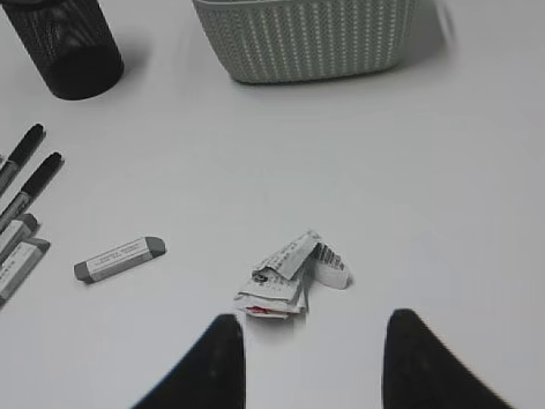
(1) Could you say whether the white waste paper seen at [274, 294] or the basket seen at [270, 31] is closer to the end effector tips? Answer in a sentence.
Solution: It's the white waste paper.
(2) In the photo, does the eraser seen at [146, 248] appear to the left of the hand?
Solution: Yes
(3) What distance along the pointing axis separates the jaws from the eraser seen at [146, 248]? Answer in cm. Tell me briefly.
Solution: Roughly 26.0 cm ahead of the tips.
